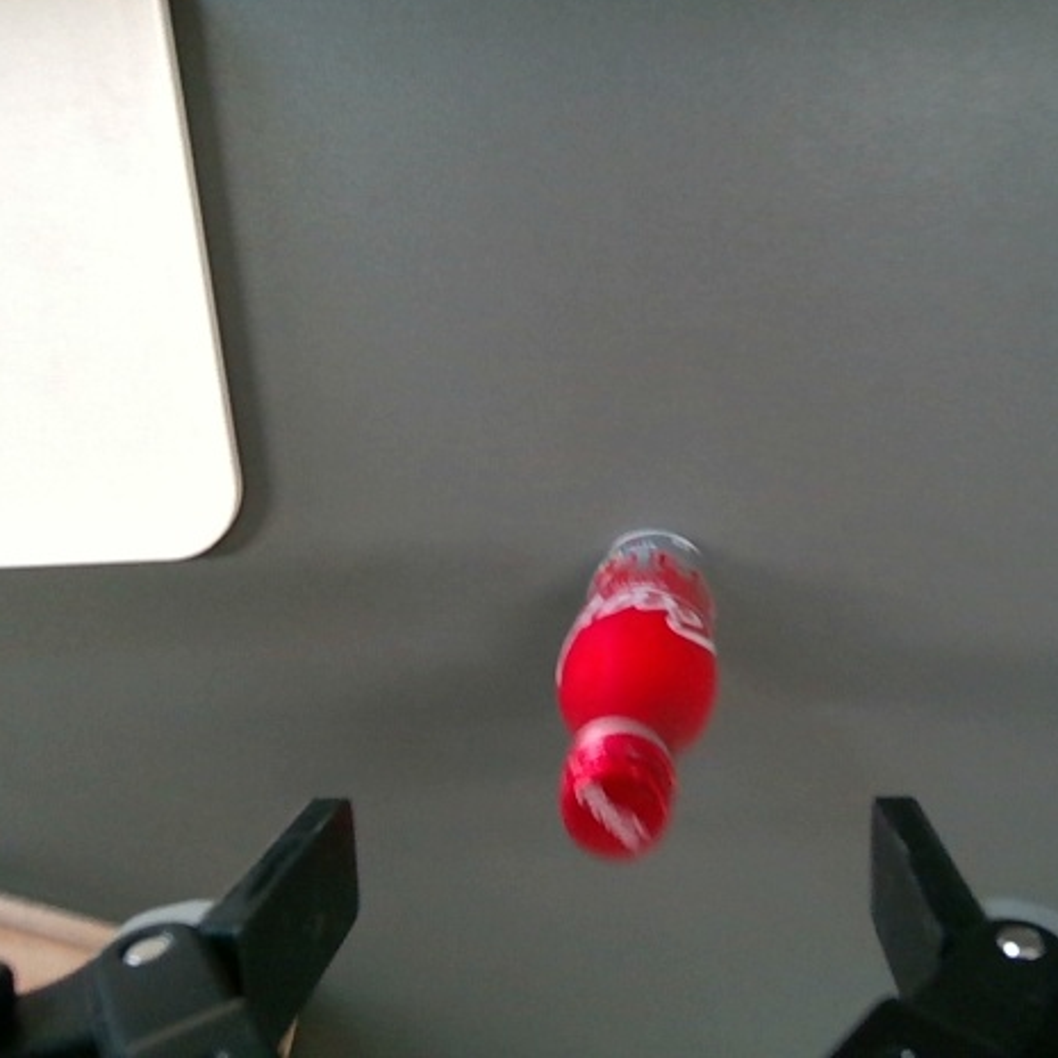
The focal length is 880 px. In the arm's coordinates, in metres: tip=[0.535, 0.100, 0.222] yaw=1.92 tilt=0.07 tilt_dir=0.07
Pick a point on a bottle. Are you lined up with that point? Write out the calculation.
Bottle: pixel (635, 665)
Spot straight below the gripper: (636, 606)
Gap right in the picture ≈ 0.001 m
Gap up in the picture ≈ -0.008 m
Picture right, in the arm's axes = (cos(yaw), sin(yaw)) = (cos(1.92), sin(1.92)) = (-0.342, 0.940)
Picture up, in the arm's axes = (-sin(yaw), cos(yaw)) = (-0.940, -0.342)
Move = gap right × picture right + gap up × picture up = 0.001 × (-0.342, 0.940) + (-0.008) × (-0.940, -0.342) = (0.007, 0.004) m
Goal = tip + move = (0.535, 0.100) + (0.007, 0.004) = (0.542, 0.104) m
Distance to move = √(0.007² + 0.004²) = 0.008 m
Lined up (within 0.02 m)? 0.008 < 0.02, so yes
